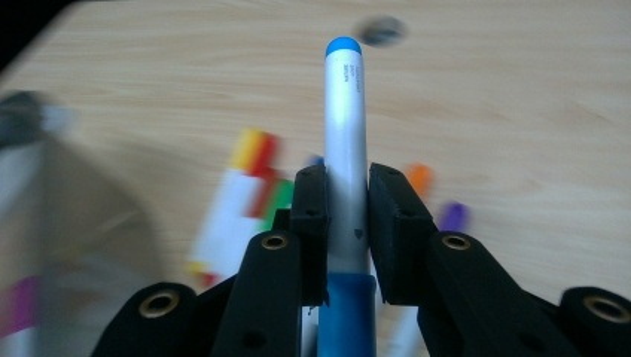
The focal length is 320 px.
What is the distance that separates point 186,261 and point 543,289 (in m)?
0.250

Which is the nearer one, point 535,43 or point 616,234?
point 616,234

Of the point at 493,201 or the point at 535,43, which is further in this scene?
the point at 535,43

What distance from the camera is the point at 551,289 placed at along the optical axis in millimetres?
192

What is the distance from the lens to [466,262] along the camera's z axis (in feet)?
0.213

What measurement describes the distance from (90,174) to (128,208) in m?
0.079

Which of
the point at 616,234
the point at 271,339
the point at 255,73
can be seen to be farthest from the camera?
the point at 255,73

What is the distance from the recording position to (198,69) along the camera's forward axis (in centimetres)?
38.6

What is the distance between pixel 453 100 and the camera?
0.909 ft

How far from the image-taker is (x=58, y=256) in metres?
0.293

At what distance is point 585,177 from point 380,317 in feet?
0.558

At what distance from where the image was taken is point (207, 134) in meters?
0.326

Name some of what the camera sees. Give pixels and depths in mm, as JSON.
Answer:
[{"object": "blue marker", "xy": [346, 149], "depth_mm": 111}]

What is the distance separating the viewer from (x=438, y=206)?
0.769 ft

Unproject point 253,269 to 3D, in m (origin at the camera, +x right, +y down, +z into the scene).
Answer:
(-0.012, 0.018, 0.064)

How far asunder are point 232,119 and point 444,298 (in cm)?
30.0

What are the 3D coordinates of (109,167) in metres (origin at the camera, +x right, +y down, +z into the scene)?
(-0.215, -0.011, 0.336)

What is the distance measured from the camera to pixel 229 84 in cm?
35.9
